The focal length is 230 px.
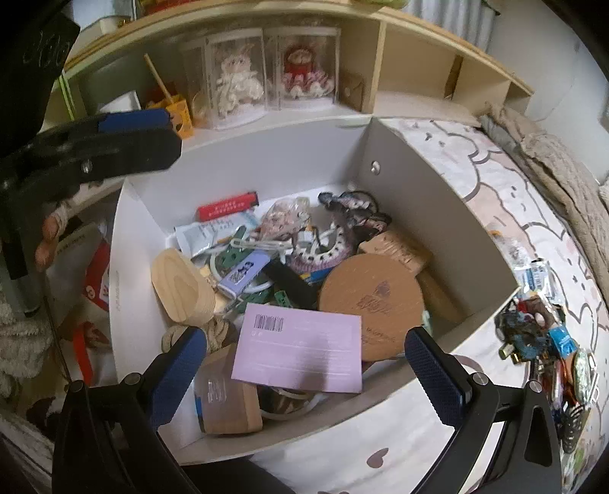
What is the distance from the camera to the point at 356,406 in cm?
11.7

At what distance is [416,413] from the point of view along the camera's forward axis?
7.51 inches

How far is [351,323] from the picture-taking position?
0.595 ft

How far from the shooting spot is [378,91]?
23.77 inches

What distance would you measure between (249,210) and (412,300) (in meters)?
0.224

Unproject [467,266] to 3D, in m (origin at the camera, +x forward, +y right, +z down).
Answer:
(0.197, 0.162, 0.005)

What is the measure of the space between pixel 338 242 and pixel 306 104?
0.392 metres

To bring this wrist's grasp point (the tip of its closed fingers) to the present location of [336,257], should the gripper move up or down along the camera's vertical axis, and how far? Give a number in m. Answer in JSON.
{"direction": "up", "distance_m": 0.042}

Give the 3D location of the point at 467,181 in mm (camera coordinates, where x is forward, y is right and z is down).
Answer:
(412, 356, -178)

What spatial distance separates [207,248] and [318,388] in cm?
17.9

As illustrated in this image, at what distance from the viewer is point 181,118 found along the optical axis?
1.167 feet

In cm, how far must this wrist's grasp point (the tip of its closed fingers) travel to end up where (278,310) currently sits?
5.9

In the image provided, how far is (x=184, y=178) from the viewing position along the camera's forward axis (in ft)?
0.738

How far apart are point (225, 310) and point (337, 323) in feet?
0.363

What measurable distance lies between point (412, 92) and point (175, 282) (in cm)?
98.8

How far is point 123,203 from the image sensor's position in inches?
6.85

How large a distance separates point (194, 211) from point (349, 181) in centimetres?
22.8

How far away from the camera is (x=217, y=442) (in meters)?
0.125

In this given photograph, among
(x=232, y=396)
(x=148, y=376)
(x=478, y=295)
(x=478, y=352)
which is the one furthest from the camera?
(x=478, y=352)

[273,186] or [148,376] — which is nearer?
[148,376]

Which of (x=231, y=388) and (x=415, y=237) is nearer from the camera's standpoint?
(x=231, y=388)

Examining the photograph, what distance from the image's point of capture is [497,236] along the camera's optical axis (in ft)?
0.888

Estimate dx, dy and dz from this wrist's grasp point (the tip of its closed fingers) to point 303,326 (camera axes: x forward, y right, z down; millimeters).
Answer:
(49, -4, 14)

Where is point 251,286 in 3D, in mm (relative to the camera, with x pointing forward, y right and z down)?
(231, -55, 25)

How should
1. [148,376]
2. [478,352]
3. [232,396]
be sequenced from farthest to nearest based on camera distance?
[478,352], [232,396], [148,376]

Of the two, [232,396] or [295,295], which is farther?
[295,295]

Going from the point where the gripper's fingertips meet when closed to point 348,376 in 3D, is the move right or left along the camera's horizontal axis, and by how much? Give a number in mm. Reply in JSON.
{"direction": "right", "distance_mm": 30}
